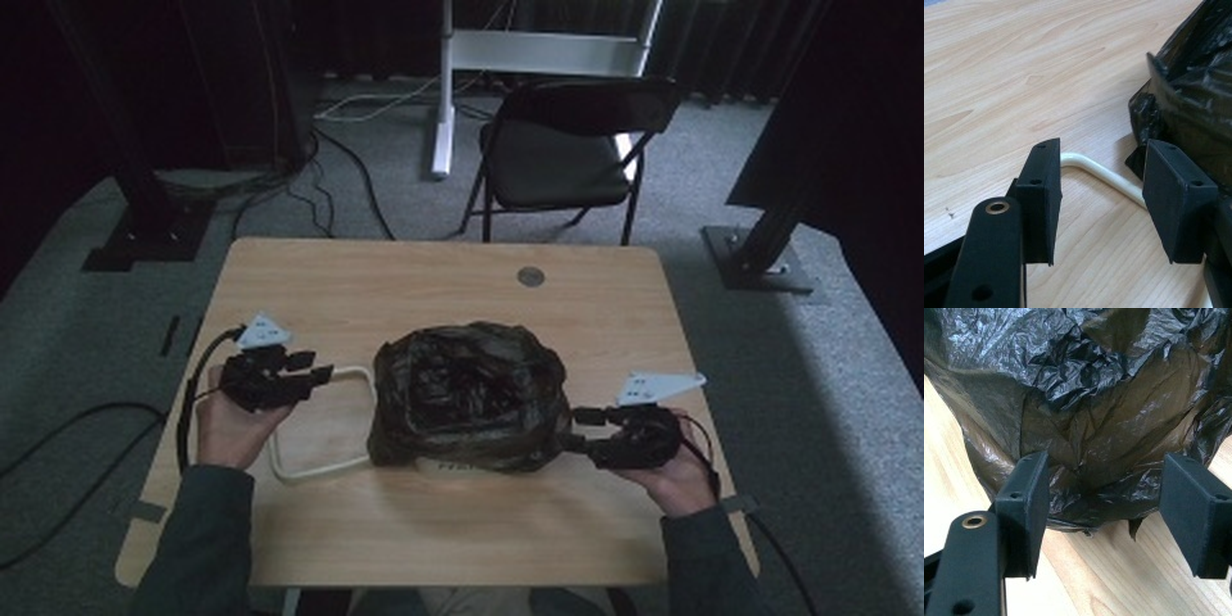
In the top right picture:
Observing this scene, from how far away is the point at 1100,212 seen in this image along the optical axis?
0.735 feet

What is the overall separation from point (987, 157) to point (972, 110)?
5.7 cm

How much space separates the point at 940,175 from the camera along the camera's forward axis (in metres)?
0.231

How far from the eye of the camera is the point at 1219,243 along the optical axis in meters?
0.071

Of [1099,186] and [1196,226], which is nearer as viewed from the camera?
[1196,226]

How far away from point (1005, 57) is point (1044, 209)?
28.2cm

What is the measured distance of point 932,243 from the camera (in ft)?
0.660

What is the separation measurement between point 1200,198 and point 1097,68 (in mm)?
267

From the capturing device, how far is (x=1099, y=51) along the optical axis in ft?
1.103

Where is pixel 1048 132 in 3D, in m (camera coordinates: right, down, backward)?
(-0.028, -0.020, -0.264)

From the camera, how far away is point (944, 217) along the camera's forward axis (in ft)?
0.696

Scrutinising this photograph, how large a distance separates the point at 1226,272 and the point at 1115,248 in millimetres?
147

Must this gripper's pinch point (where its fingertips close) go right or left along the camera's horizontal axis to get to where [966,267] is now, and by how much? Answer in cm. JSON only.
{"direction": "left", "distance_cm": 3.1}

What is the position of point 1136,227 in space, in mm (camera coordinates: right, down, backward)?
(46, 58, -219)

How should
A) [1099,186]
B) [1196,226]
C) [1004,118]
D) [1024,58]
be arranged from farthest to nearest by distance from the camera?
[1024,58]
[1004,118]
[1099,186]
[1196,226]

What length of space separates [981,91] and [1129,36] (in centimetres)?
20.2

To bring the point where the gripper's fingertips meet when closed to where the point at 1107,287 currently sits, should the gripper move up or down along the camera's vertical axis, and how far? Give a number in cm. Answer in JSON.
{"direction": "down", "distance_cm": 8.6}

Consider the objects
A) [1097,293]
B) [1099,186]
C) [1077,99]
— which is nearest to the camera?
[1097,293]

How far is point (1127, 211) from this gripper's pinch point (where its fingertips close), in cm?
12.4

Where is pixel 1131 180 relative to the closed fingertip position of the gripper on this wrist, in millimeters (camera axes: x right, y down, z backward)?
(37, 15, -129)

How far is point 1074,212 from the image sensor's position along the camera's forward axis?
0.730ft

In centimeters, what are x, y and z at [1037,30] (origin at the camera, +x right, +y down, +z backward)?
(-5.1, -15.6, -35.0)

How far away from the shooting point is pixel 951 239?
20.4 cm

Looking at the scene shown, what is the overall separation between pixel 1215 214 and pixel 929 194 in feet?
0.704

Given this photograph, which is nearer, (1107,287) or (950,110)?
(1107,287)

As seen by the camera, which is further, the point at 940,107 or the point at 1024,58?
the point at 1024,58

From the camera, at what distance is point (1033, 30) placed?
35.0 centimetres
